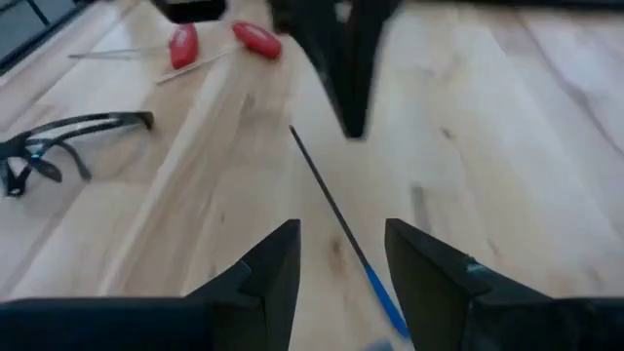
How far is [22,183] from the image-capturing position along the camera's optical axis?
20.4cm

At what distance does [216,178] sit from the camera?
220 mm

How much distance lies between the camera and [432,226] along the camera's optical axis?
201 mm

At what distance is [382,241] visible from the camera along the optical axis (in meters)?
0.193

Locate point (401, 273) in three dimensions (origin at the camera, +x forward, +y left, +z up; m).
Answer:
(0.089, -0.025, -0.027)

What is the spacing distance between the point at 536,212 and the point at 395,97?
0.147 metres

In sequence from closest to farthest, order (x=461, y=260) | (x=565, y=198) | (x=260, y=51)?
(x=461, y=260) < (x=565, y=198) < (x=260, y=51)

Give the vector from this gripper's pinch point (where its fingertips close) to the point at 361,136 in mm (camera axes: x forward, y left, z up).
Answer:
(52, -14, 40)

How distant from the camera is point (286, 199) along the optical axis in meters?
0.211

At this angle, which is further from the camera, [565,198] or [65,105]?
[65,105]

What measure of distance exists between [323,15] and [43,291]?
0.202 meters

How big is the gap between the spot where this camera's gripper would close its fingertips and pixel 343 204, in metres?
0.102

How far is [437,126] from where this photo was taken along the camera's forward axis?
0.265 m

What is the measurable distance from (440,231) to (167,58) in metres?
0.300

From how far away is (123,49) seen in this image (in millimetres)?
325

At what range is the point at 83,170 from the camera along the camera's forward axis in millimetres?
220

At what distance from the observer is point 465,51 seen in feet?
1.146

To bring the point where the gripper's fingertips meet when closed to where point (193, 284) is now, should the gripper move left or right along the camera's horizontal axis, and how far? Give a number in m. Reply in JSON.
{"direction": "left", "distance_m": 0.077}

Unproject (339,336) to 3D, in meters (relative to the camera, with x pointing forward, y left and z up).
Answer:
(0.158, -0.013, -0.081)

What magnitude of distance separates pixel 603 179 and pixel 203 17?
30.1 cm

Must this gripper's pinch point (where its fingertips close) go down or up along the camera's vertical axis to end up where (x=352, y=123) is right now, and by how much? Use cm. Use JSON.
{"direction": "up", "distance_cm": 4.6}

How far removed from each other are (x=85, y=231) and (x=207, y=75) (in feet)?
0.575

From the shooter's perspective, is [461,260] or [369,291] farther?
[369,291]

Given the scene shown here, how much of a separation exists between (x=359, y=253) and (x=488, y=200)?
0.103 metres

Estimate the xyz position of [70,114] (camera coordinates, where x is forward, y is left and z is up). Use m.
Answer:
(0.257, 0.201, 0.052)

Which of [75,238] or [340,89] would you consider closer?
[340,89]

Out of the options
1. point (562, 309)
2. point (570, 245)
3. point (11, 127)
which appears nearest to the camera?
point (562, 309)
